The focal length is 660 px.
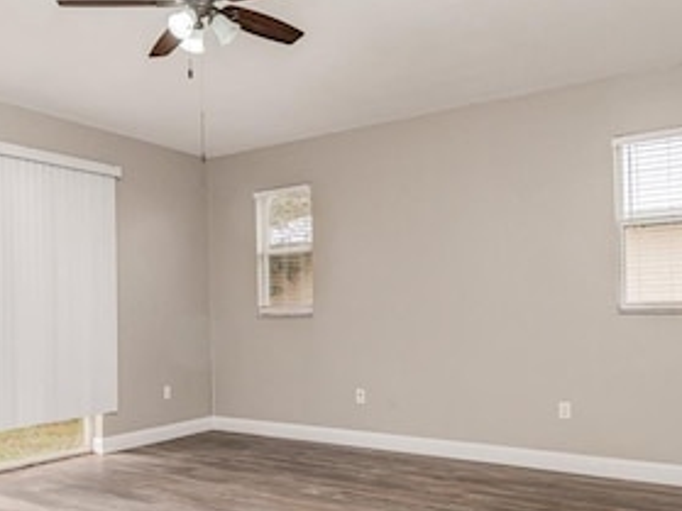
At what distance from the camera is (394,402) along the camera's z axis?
5.82 m

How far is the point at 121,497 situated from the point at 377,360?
2.62 metres

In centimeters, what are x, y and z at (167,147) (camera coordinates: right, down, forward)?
(-174, -105, 641)

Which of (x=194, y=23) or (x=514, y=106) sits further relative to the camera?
(x=514, y=106)

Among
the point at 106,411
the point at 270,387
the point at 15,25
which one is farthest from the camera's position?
the point at 270,387

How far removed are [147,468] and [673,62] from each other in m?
4.66

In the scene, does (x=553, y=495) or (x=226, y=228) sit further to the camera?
(x=226, y=228)

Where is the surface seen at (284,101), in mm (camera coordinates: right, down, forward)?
(-486, -1178, 5275)

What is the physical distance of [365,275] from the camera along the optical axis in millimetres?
6044

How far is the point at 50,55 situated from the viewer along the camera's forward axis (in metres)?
3.98

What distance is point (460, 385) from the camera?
18.3ft

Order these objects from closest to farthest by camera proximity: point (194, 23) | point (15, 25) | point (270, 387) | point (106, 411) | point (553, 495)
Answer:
point (194, 23)
point (15, 25)
point (553, 495)
point (106, 411)
point (270, 387)

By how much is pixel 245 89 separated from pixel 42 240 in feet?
6.45

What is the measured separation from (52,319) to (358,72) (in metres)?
2.96

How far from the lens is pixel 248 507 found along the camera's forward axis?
397 cm

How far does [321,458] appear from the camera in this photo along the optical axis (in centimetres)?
542

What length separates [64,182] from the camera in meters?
5.19

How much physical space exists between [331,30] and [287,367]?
3348 mm

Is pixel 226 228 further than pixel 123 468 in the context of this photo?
Yes

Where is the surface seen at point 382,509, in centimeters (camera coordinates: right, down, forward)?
(22, 155, 402)

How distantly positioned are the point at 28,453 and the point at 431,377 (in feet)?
11.2

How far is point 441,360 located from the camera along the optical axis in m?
5.67

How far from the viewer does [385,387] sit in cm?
587
